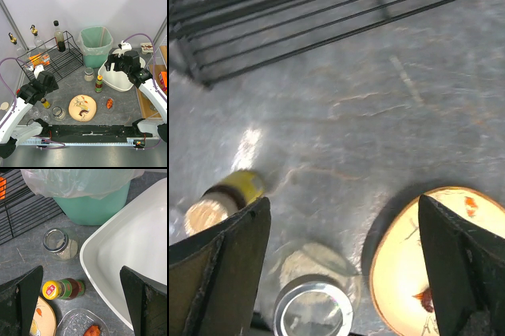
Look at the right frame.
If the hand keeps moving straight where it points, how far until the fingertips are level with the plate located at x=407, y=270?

Approximately 65mm.

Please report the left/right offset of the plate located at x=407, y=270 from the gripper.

Approximately 74mm right.

